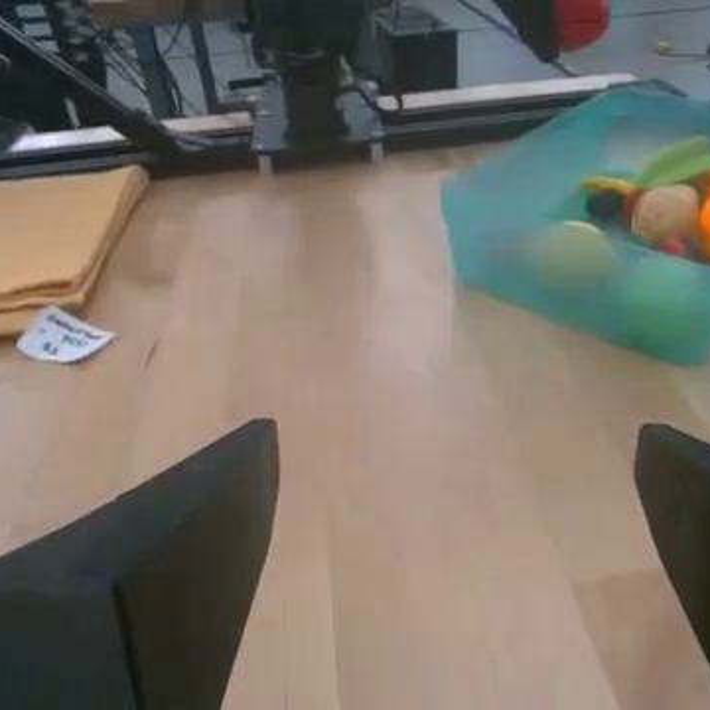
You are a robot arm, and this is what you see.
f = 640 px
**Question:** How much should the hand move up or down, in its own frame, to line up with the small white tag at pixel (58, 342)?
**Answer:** Down by 8.0 centimetres.

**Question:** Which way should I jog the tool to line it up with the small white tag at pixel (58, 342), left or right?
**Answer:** Left.

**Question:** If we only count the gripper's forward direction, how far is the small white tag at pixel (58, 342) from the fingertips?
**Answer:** 27.6 centimetres.

